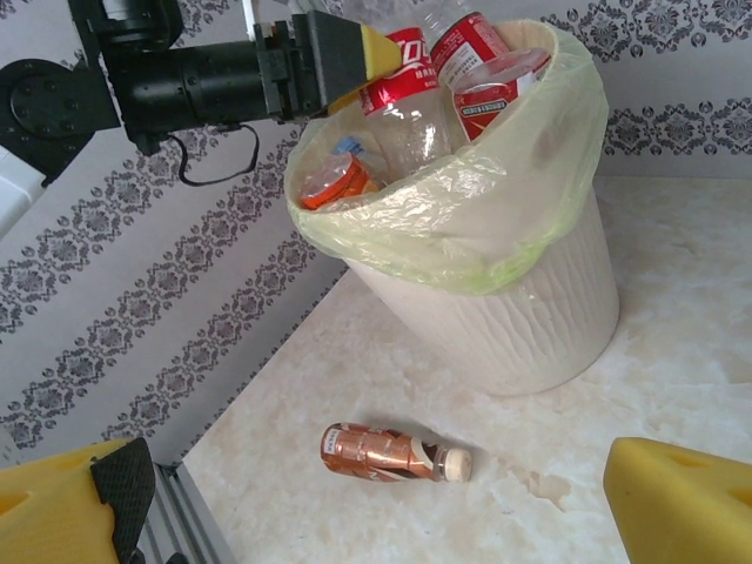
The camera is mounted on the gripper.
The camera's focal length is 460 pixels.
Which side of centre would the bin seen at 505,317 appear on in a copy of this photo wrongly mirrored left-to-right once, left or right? left
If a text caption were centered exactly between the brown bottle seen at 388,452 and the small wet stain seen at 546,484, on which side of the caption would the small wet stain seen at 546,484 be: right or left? right
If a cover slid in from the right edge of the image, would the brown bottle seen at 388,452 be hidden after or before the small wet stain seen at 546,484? after
